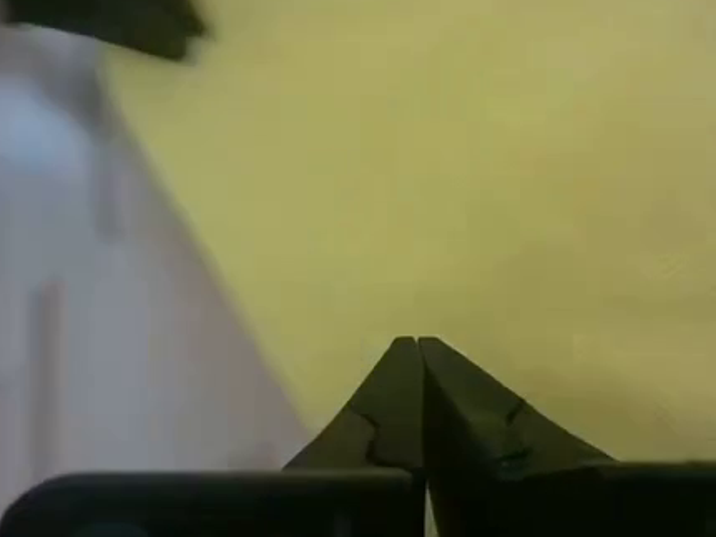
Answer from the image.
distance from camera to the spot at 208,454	6.1 in.
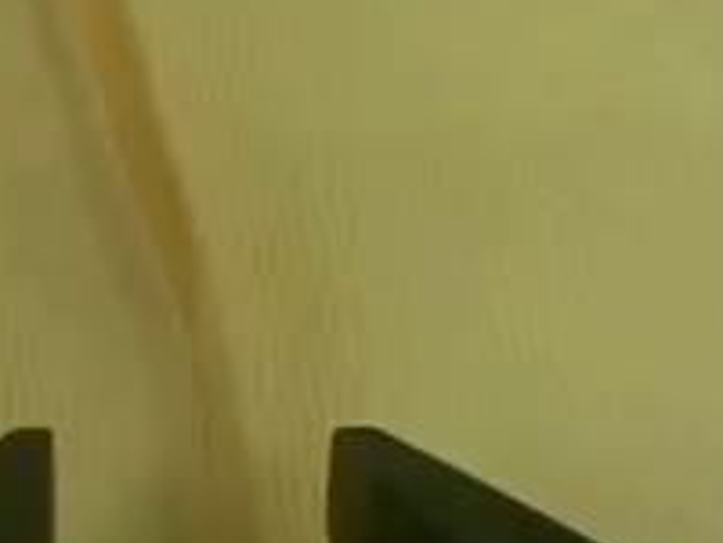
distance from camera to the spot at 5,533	3.0 in.
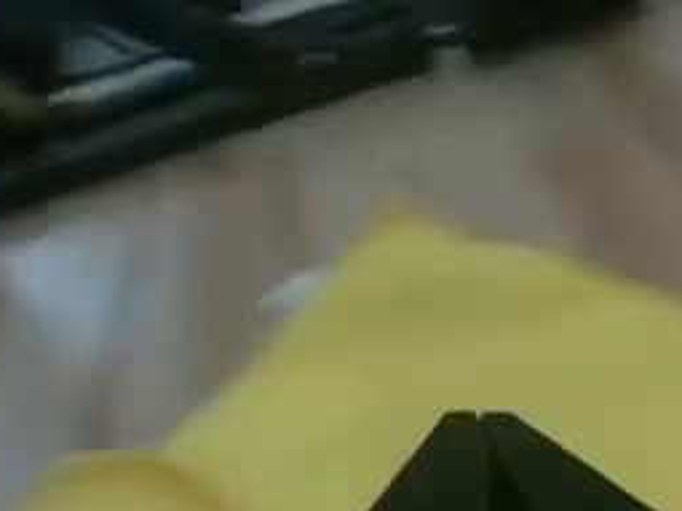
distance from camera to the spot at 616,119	14.3 in.
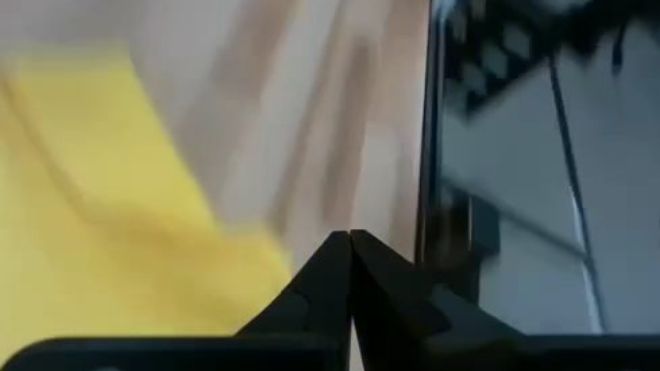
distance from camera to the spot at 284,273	10.0 in.
